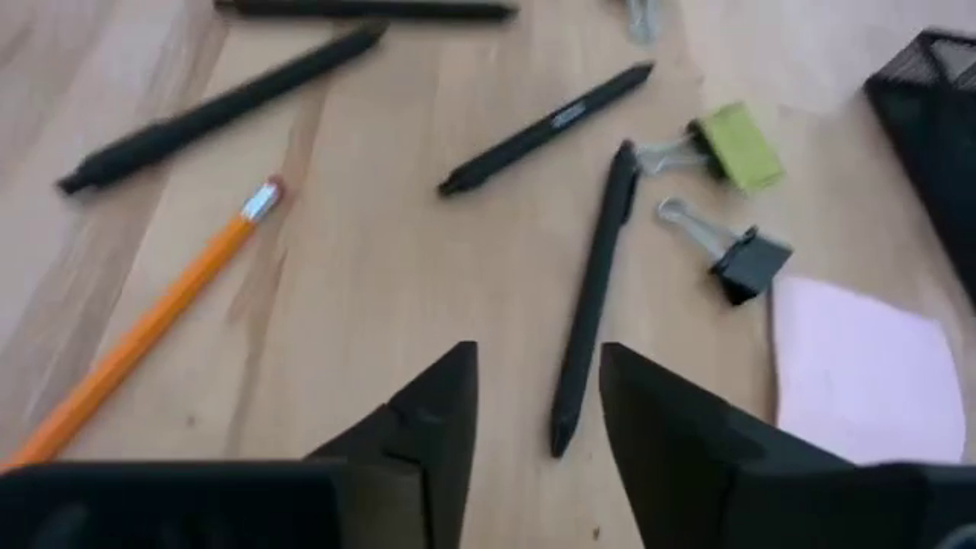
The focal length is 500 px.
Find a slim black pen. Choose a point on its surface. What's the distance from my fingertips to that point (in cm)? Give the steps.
Where the fingertips would meet: pixel (538, 361), depth ≈ 10.9 cm
Slim black pen: pixel (147, 145), depth ≈ 17.8 cm
Ahead = object depth - fingertip depth = 17.8 - 10.9 = 6.9 cm
Right of the fingertips ≈ -13.6 cm
Down from the fingertips ≈ -6.6 cm
Distance = √(ahead² + right² + down²) = √(6.9² + (-13.6)² + (-6.6)²) = 16.6 cm
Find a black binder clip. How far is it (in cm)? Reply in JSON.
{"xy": [751, 258], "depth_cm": 20.4}
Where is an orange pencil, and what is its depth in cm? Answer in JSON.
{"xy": [63, 424], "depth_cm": 13.7}
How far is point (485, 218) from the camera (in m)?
0.201
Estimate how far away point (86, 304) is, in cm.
15.5
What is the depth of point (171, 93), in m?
0.197
